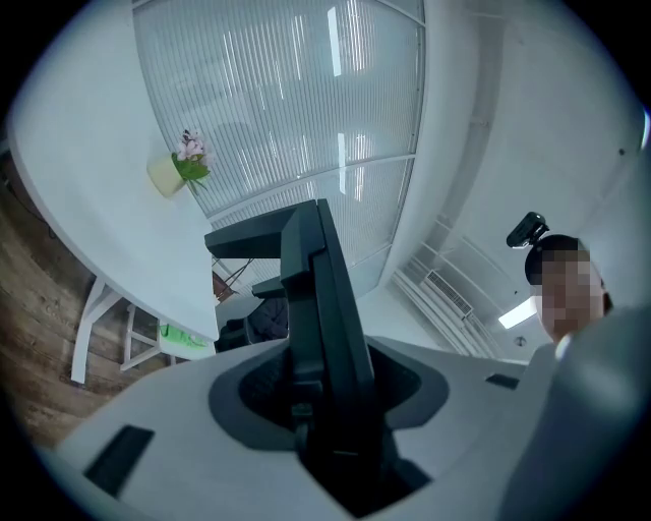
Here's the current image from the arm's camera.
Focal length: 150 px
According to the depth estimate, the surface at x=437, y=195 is 1.71 m from the camera.
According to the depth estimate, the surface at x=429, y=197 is 1.63 m from the camera.
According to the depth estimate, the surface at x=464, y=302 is 1.80 m from the camera.
